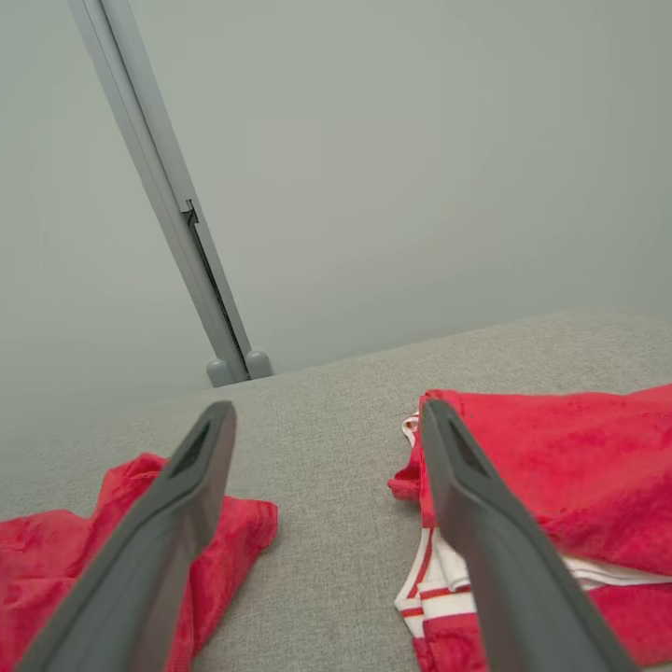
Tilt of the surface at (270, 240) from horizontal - 85°
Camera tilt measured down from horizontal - 23°
